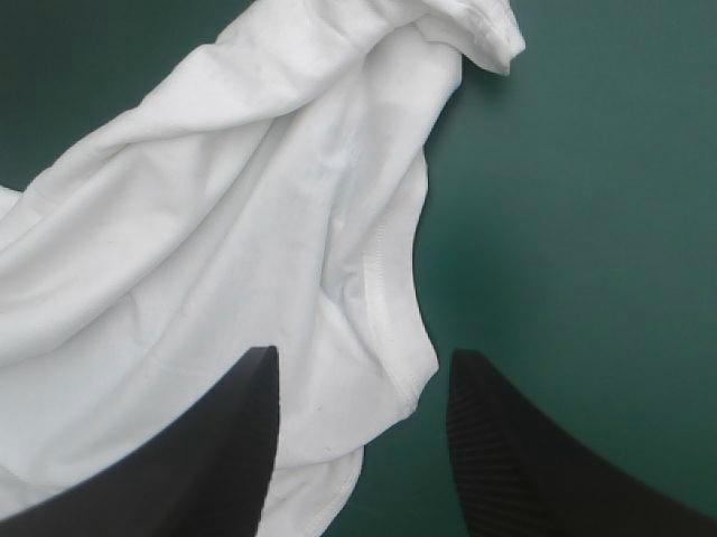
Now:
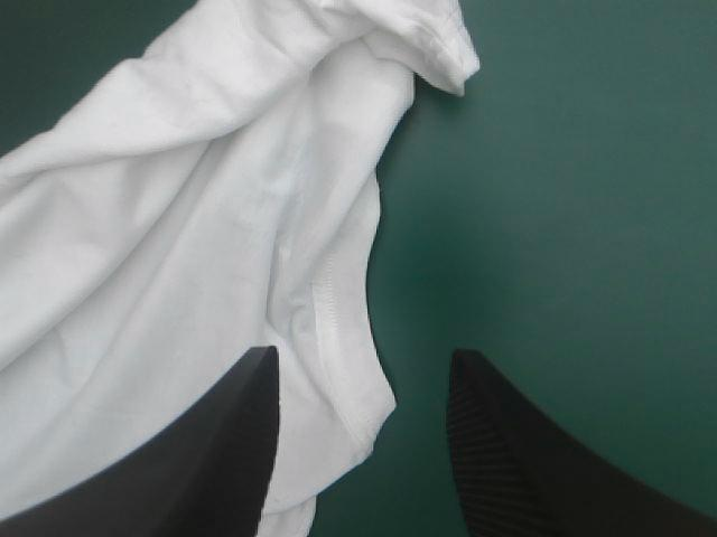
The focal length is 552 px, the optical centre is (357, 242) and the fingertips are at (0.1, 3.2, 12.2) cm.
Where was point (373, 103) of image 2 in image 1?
[423, 83]
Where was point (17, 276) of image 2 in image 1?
[100, 242]
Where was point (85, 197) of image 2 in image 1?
[164, 169]
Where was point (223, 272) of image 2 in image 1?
[283, 240]
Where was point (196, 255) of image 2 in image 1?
[259, 224]
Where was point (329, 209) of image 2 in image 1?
[381, 182]
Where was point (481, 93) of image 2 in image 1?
[525, 75]
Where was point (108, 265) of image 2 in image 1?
[181, 232]
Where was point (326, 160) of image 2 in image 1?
[379, 136]
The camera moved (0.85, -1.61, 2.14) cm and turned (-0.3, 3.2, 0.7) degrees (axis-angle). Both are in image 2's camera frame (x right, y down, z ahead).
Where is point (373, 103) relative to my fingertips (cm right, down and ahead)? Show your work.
Match in image 1: (423, 83)
Lens distortion: small
Without the rotation = (423, 83) rotated by (0.3, -3.2, -0.7) degrees = (390, 80)
Disparity in y = 80 − 103 = -23 px
Pixels from centre = 80 − 242 = -162 px
Depth = (focal length × move down − pixels from centre × move ahead) / disparity = (552 × (-1.61) − (-162) × 2.14) / (-23) = (-888.72 − (-346.68)) / (-23) = -542.04 / (-23) = 23.6 cm
Right of the camera = (x − centre x) × depth / focal length = (373 − 357) × 23.6 / 552 = 0.7 cm
Down from the camera = (y − centre y) × depth / focal length = (103 − 242) × 23.6 / 552 = -5.9 cm
Offset = (right, down, depth) − fingertips = (0.7, -5.9, 23.6) − (0.1, 3.2, 12.2) = (0.6, -9.1, 11.4) cm
If I closed now, would that point be between the fingertips? no
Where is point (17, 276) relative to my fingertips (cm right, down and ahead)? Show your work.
Match in image 1: (100, 242)
Lens distortion: small
Without the rotation = (100, 242) rotated by (0.3, -3.2, -0.7) degrees = (61, 242)
Disparity in x = 61 − 17 = 44 px
Pixels from centre = 61 − 357 = -296 px
Depth = (focal length × move right − pixels from centre × move ahead) / disparity = (552 × 0.85 − (-296) × 2.14) / 44 = (469.2 − (-633.44)) / 44 = 1102.64 / 44 = 25.1 cm
Right of the camera ≈ -15.3 cm
Down from the camera ≈ 1.5 cm
Offset = (right, down, depth) − fingertips = (-15.3, 1.5, 25.1) − (0.1, 3.2, 12.2) = (-15.4, -1.7, 12.9) cm
If I closed now, would that point be between the fingertips? no
